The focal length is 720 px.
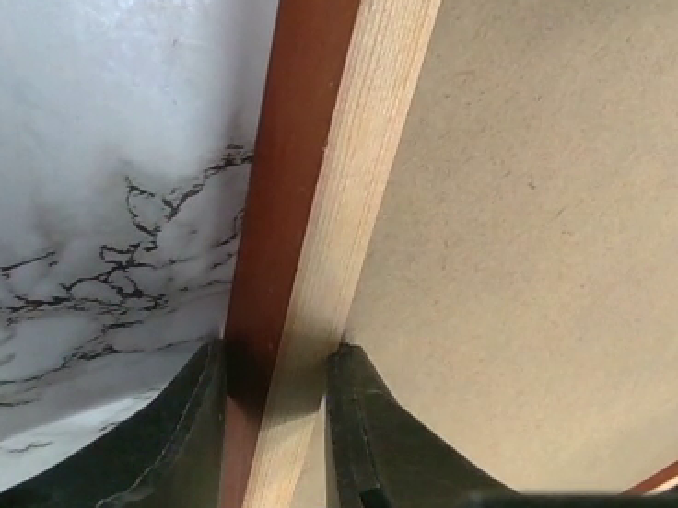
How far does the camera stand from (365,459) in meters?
0.087

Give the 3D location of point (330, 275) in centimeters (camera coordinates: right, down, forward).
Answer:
(-0.2, 0.4, 12.2)

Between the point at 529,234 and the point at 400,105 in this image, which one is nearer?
the point at 400,105

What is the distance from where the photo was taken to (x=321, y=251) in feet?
0.386

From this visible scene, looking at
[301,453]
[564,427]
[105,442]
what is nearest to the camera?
[105,442]

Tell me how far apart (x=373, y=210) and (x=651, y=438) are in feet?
0.921

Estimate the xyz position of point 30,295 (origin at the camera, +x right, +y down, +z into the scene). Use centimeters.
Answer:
(-5.0, 0.7, 11.6)

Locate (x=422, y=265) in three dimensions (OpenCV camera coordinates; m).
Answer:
(0.017, 0.003, 0.151)

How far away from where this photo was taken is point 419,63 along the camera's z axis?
4.12 inches

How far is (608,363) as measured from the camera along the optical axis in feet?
0.807

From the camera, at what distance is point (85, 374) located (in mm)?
133

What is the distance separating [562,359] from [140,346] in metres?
0.139

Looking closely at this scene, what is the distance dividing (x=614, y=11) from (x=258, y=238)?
0.258ft

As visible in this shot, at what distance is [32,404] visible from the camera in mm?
130

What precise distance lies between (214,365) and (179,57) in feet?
0.175

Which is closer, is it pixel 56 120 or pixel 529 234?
pixel 56 120

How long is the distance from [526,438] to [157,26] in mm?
197

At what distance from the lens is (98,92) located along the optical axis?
10.2 cm

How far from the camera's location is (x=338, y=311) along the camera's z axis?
129 mm

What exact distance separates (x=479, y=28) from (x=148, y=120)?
5.6 cm

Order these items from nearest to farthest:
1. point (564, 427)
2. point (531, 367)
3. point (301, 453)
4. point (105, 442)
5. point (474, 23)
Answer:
1. point (105, 442)
2. point (474, 23)
3. point (301, 453)
4. point (531, 367)
5. point (564, 427)

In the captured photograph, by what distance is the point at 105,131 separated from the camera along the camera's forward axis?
0.347 feet

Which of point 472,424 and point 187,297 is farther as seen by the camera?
point 472,424
